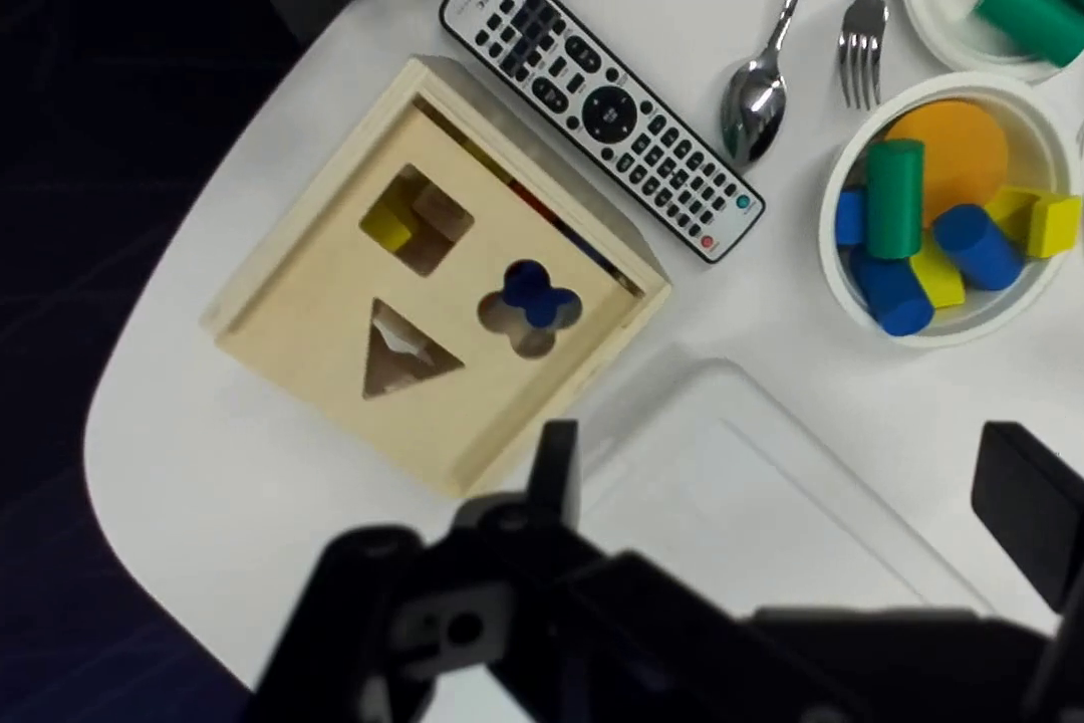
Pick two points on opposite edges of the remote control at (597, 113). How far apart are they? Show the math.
Real size ~ 4.8 cm
Opposite edges: (573, 141), (633, 73)
Apparent size = sqrt((633 - 573)**2 + (141 - 73)**2) = 91 px
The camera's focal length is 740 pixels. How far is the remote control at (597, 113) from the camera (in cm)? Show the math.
Distance = focal length * real size / apparent size = 740 * 4.8 / 91 = 39.0 cm
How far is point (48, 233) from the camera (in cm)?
105.5
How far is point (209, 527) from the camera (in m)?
0.48
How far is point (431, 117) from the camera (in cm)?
31.4
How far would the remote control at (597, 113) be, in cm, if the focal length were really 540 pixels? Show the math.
Distance = focal length * real size / apparent size = 540 * 4.8 / 91 = 28.5 cm
